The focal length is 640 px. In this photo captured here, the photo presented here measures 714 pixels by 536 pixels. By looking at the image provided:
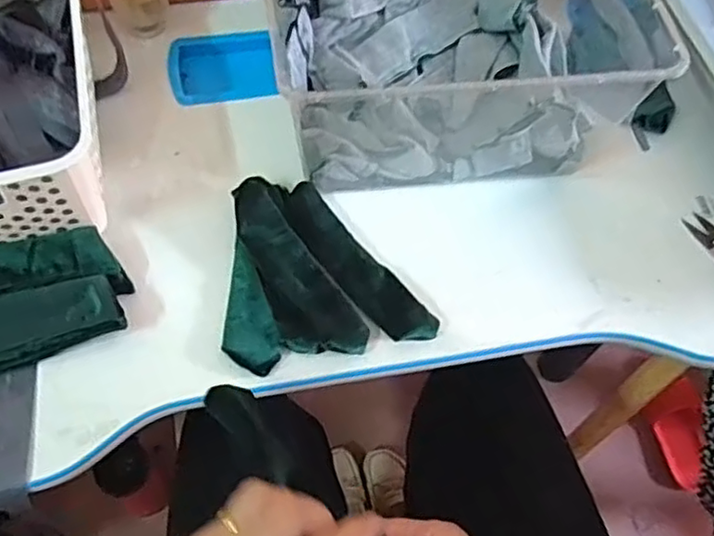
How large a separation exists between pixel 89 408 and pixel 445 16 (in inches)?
19.67

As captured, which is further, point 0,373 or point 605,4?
point 605,4

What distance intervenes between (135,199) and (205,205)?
6.1 cm

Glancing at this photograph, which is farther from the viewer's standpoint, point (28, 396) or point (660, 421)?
point (660, 421)

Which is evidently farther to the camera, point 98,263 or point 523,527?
point 523,527

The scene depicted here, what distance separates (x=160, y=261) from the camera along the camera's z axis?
0.529m

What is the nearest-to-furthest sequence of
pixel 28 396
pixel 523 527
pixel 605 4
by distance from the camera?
pixel 28 396, pixel 523 527, pixel 605 4

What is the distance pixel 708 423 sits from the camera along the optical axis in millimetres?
789

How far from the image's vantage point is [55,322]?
47.2 cm

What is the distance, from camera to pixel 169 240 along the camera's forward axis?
54.2cm

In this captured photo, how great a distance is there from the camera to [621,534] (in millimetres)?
1095

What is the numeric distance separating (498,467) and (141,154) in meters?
0.457

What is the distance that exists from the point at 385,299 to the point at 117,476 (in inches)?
22.77

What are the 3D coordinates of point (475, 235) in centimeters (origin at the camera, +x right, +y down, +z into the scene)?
(10.7, -2.9, 58.7)

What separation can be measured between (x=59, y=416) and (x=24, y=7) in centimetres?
40.6

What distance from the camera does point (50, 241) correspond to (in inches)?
19.60

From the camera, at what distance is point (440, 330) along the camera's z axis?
0.514 metres

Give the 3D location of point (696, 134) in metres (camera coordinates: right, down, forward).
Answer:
(0.334, -0.131, 0.651)

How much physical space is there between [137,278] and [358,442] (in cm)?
68.0

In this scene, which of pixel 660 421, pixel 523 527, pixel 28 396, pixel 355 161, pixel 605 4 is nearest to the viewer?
pixel 28 396

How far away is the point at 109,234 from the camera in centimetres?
53.2

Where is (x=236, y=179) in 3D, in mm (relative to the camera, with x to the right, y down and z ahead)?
(-110, -80, 581)

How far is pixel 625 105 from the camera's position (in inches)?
24.52
